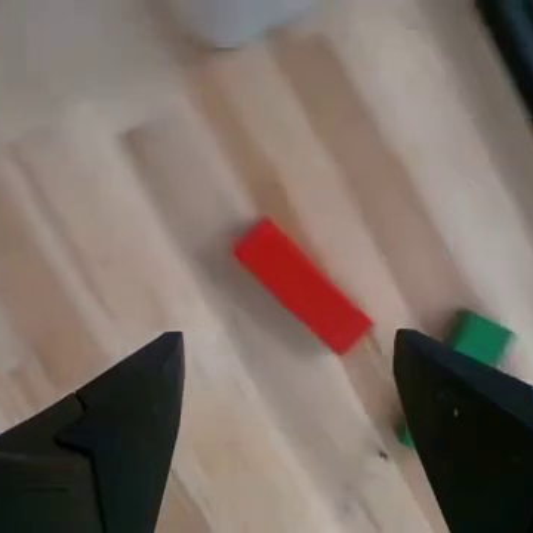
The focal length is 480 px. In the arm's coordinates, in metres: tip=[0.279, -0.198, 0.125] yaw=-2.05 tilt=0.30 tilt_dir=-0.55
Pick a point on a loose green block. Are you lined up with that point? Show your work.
Loose green block: pixel (480, 336)
Where the gripper would land: (265, 291)
Gap right in the picture ≈ 0.112 m
Gap up in the picture ≈ -0.025 m
Picture right, in the arm's axes = (cos(yaw), sin(yaw)) = (cos(-2.05), sin(-2.05)) = (-0.461, -0.887)
Picture up, in the arm's axes = (-sin(yaw), cos(yaw)) = (0.887, -0.461)
Move = gap right * picture right + gap up * picture up = 0.112 * (-0.461, -0.887) + (-0.025) * (0.887, -0.461) = (-0.074, -0.088) m
Target = tip + move = (0.279, -0.198) + (-0.074, -0.088) = (0.205, -0.286) m
Distance to move = sqrt((-0.074)^2 + (-0.088)^2) = 0.115 m
Lined up (within 0.02 m)? 0.115 >= 0.02, so no
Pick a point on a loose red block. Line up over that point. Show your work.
Loose red block: pixel (301, 286)
Where the gripper would land: (265, 291)
Gap right in the picture ≈ 0.017 m
Gap up in the picture ≈ 0.003 m
Picture right, in the arm's axes = (cos(yaw), sin(yaw)) = (cos(-2.05), sin(-2.05)) = (-0.461, -0.887)
Picture up, in the arm's axes = (-sin(yaw), cos(yaw)) = (0.887, -0.461)
Move = gap right * picture right + gap up * picture up = 0.017 * (-0.461, -0.887) + 0.003 * (0.887, -0.461) = (-0.005, -0.016) m
Target = tip + move = (0.279, -0.198) + (-0.005, -0.016) = (0.274, -0.214) m
Distance to move = sqrt((-0.005)^2 + (-0.016)^2) = 0.017 m
Lined up before the move (within 0.02 m)? 0.017 < 0.02, so yes
